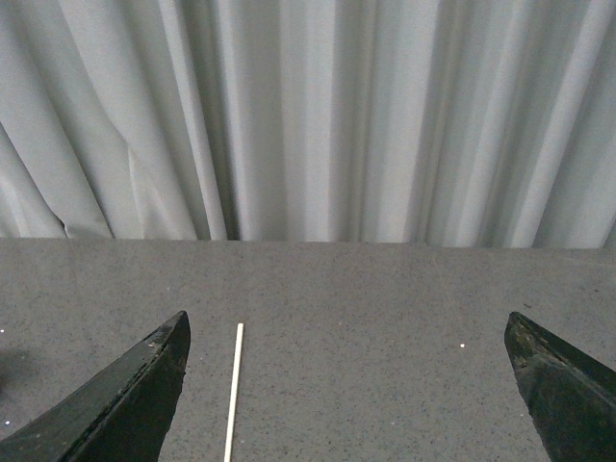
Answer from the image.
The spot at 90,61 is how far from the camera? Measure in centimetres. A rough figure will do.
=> The spot at 90,61 sits about 51 centimetres away.
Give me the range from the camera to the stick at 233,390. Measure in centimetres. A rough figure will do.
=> Roughly 42 centimetres from the viewpoint.
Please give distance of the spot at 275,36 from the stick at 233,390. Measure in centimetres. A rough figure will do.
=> approx 48 centimetres
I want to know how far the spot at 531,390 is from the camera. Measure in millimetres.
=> I'd estimate 89 millimetres.
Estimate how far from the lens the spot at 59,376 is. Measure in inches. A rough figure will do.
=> Approximately 17 inches.
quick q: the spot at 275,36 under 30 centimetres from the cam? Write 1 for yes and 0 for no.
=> 0
